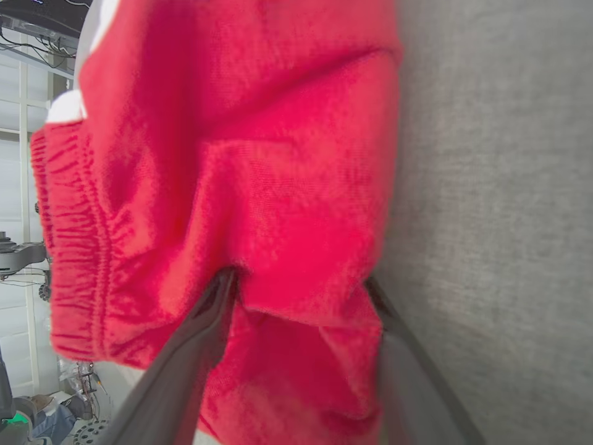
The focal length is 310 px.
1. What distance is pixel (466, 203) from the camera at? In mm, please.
around 72 millimetres
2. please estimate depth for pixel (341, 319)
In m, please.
around 0.078 metres
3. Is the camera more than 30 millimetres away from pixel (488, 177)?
yep
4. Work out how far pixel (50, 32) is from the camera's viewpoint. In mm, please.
around 1022 millimetres
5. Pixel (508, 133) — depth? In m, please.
around 0.067 metres
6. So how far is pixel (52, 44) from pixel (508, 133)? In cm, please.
around 158.3 centimetres
